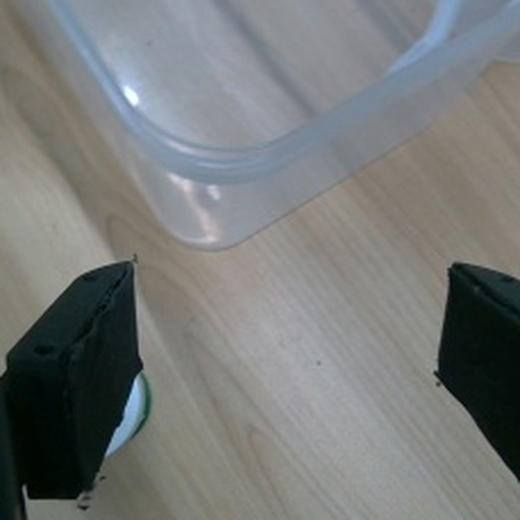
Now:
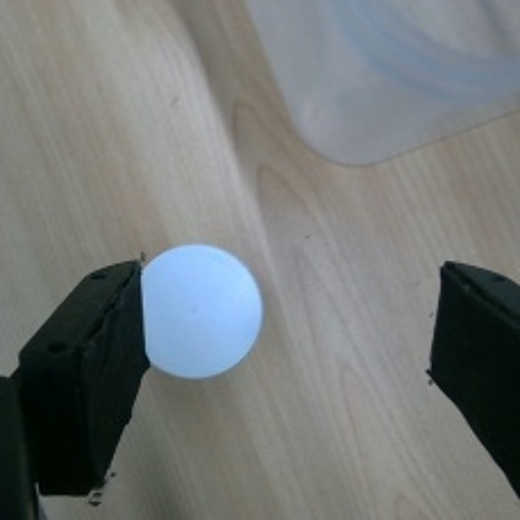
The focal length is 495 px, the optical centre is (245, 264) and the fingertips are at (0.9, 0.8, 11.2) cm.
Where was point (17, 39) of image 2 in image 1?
out of view
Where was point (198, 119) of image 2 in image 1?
[77, 237]
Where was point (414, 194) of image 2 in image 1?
[278, 261]
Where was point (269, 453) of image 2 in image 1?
out of view
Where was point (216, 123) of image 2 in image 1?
[94, 238]
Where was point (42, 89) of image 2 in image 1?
out of view
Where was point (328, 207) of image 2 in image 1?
[205, 289]
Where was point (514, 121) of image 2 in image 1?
[347, 185]
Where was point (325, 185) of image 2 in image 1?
[199, 270]
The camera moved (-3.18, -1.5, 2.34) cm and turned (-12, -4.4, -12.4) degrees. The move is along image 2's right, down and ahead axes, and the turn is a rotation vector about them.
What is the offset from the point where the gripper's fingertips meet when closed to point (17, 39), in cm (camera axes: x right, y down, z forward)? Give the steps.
In image 1: out of view, so can't triangulate
Estimated depth ~ 19.9 cm
Right of the camera ~ -9.3 cm
Down from the camera ~ -9.2 cm
From the fingertips = (right, down, depth) - fingertips = (-9.3, -9.2, 19.9) - (0.9, 0.8, 11.2) = (-10.2, -10.0, 8.7) cm
Would closing now pinch that exact spot? no
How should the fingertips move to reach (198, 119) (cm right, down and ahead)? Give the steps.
In image 1: (77, 237)
Lens distortion: small
Without the rotation = (77, 237) rotated by (12, 4.4, 12.4) degrees = (133, 100)
Disparity in x = 133 - 198 = -65 px
Pixels from centre = 133 - 245 = -112 px
Depth = (focal length * move right - pixels from centre * move ahead) / disparity = (495 * (-3.18) - (-112) * 2.34) / (-65) = (-1574.1 - (-262.08)) / (-65) = -1312.02 / (-65) = 20.2 cm
Right of the camera = (x - centre x) * depth / focal length = (198 - 245) * 20.2 / 495 = -1.9 cm
Down from the camera = (y - centre y) * depth / focal length = (119 - 264) * 20.2 / 495 = -5.9 cm
From the fingertips = (right, down, depth) - fingertips = (-1.9, -5.9, 20.2) - (0.9, 0.8, 11.2) = (-2.8, -6.7, 9.0) cm
Would closing now pinch that exact spot? no
